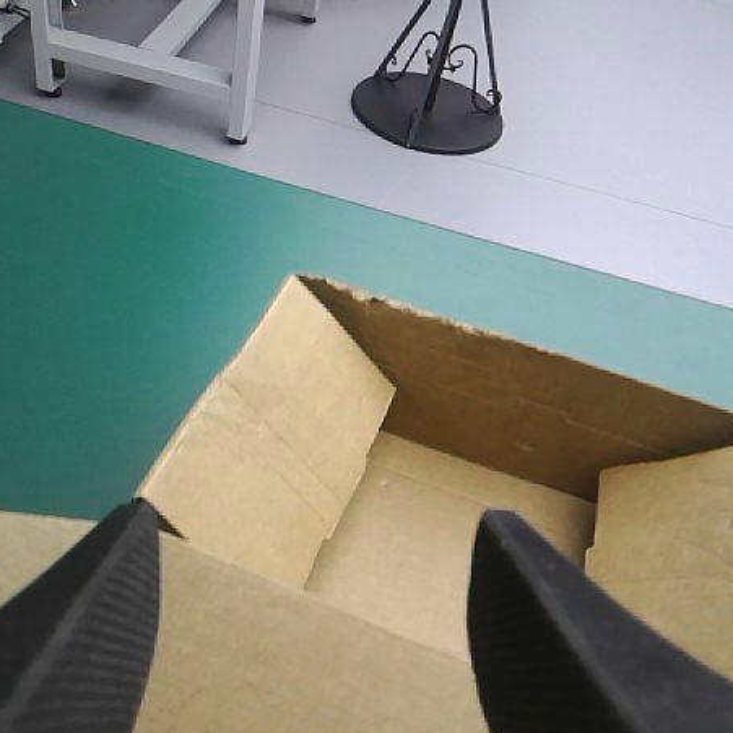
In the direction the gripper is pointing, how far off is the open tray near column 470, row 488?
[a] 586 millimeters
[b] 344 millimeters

[b]

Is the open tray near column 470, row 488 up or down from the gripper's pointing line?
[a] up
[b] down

[b]

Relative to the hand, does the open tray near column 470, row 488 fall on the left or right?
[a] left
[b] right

[b]

